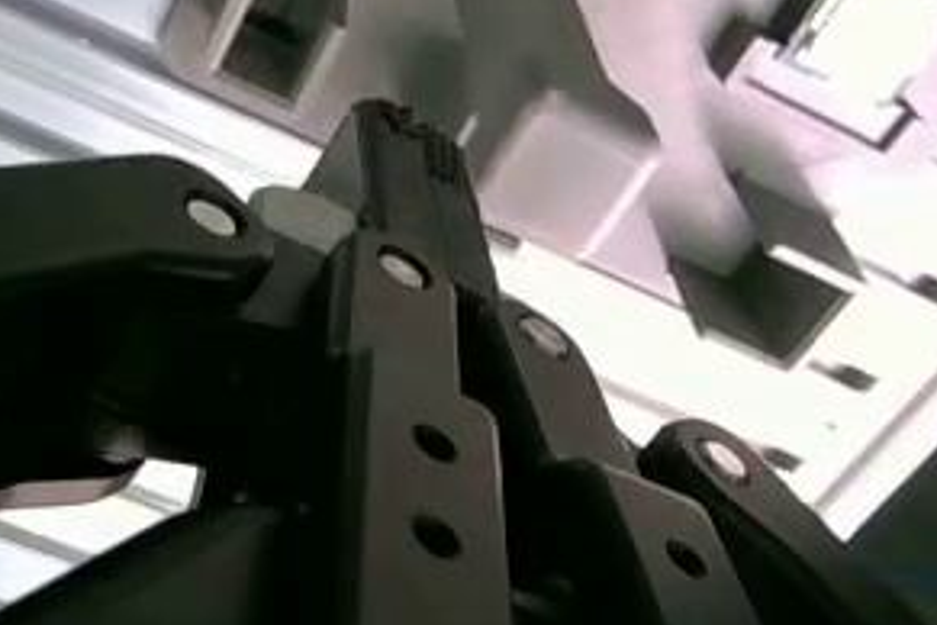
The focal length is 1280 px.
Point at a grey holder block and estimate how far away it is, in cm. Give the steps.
Location: (774, 304)
Endpoints: (717, 339), (817, 208)
Size in pixels = sqrt((817 - 717)^2 + (339 - 208)^2) = 165 px
Physical size: about 5.0 cm
Depth = focal length * physical size / size in pixels = 1280 * 5.0 / 165 = 38.8 cm
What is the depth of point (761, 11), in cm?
35.5
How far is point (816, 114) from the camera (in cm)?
36.0
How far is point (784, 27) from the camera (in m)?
0.350
